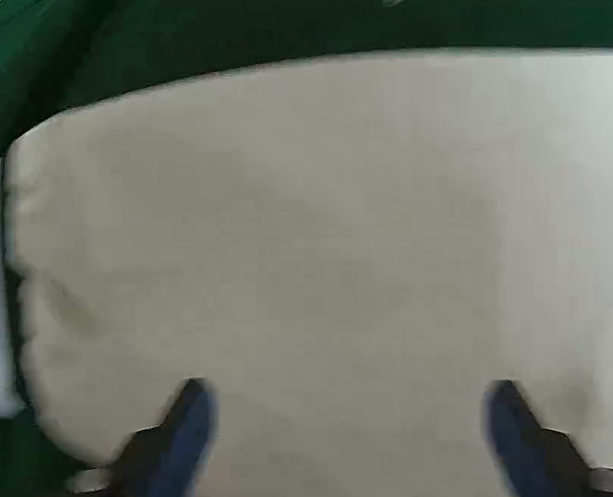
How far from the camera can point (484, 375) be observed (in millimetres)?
127

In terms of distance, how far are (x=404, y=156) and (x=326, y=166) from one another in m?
0.024

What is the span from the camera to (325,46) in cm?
15.0

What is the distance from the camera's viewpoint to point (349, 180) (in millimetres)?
137

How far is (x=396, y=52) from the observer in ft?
0.485

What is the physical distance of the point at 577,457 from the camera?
7.0 centimetres

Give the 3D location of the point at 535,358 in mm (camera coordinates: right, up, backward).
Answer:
(69, -33, -126)

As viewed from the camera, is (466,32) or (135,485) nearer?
(135,485)

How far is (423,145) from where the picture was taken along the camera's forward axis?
137 millimetres

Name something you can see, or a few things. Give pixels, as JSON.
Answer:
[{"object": "varsity jacket", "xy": [217, 3]}]

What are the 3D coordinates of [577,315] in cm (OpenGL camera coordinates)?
(8.5, -2.1, -12.8)

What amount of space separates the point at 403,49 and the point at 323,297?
0.291 feet

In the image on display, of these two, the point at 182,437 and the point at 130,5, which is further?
the point at 130,5

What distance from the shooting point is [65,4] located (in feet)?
0.570

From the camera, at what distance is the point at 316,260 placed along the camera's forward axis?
0.447ft

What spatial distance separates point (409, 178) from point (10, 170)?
153 millimetres

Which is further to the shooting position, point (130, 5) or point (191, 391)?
point (130, 5)

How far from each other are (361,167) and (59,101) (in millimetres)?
134
